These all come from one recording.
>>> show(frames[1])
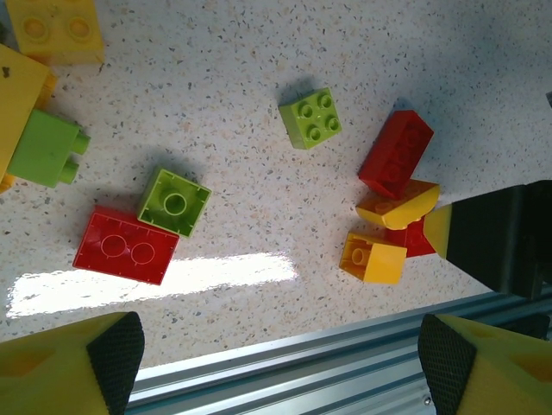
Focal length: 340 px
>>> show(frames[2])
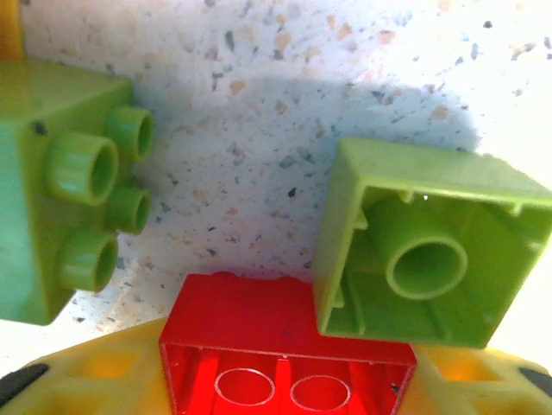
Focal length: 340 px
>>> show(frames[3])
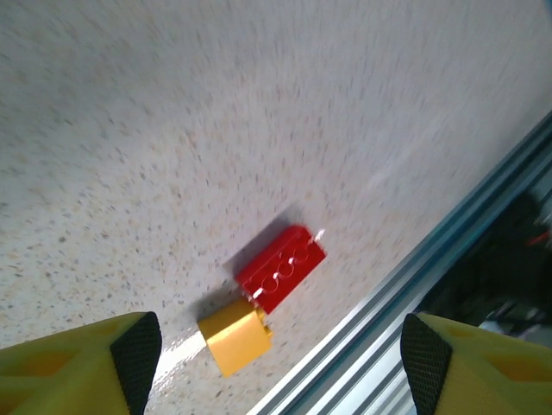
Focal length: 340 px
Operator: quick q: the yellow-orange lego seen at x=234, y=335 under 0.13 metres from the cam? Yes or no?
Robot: No
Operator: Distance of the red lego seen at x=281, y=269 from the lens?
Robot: Approximately 0.245 metres
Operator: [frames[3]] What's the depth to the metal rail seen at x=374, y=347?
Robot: Approximately 0.312 metres
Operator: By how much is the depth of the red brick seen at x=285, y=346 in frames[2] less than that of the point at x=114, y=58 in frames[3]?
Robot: 0.152 metres
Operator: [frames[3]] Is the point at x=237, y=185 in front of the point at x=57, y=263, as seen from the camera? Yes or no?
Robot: No
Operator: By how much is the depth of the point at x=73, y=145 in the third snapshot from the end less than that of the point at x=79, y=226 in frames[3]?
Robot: 0.054 metres
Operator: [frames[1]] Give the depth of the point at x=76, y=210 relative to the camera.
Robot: Approximately 0.190 metres
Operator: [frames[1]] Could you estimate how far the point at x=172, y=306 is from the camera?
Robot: Approximately 0.227 metres
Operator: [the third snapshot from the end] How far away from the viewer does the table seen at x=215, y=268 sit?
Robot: Approximately 0.235 metres
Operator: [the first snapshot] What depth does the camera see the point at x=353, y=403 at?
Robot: Approximately 0.331 metres
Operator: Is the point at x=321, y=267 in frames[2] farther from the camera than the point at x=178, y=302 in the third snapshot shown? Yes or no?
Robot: No
